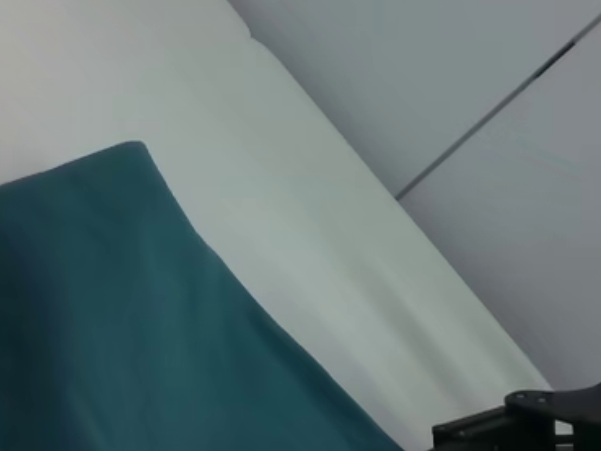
> Depth estimate for the point at <346, 152>, please. Tell me briefly.
It's roughly 89.9 cm from the lens.
> Please compute the straight-line distance between the point at <207, 218> and the point at <538, 74>. Tell me briefly.
Just about 45.3 cm.
> I need the actual distance from the point at <346, 152> to the point at <564, 290>, not the on-screen one. Tell me briefly.
My estimate is 23.0 cm.
> Quick one: depth of the point at <207, 218>? Tell me briefly.
Approximately 53.7 cm.
> What's the z-distance of the point at <466, 275> from the camera? Tell me briefly.
The depth is 93.1 cm.
